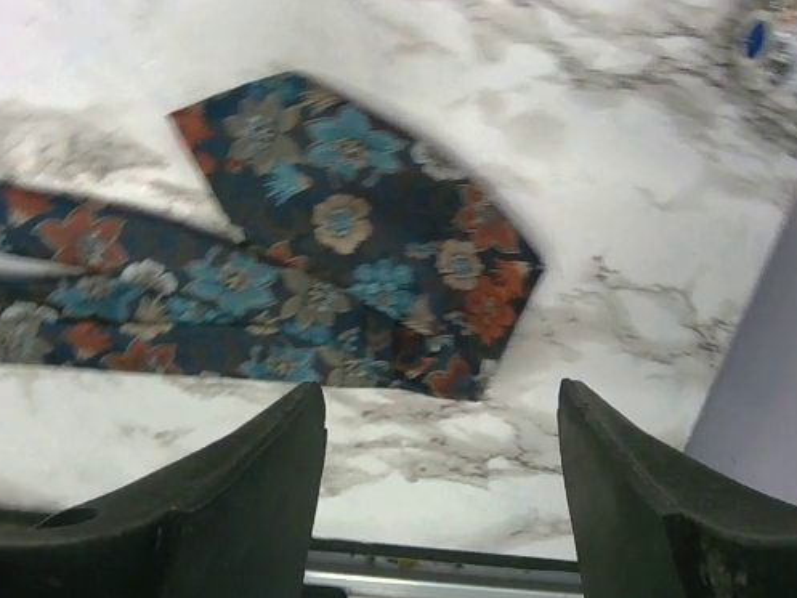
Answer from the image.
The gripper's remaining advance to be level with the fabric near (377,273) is 123 millimeters.
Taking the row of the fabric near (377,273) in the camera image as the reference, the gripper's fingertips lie below it.
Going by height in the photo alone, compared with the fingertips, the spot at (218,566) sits lower.
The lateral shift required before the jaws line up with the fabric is 35 millimeters to the left.
